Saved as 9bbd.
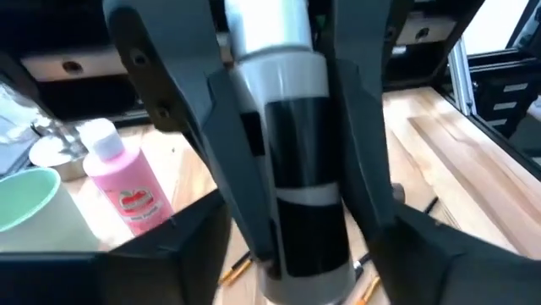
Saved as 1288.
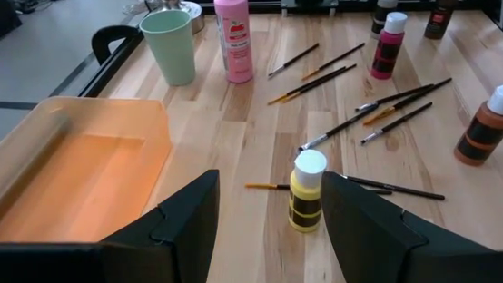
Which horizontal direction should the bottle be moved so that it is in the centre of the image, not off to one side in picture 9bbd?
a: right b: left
a
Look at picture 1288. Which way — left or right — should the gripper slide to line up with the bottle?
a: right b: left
a
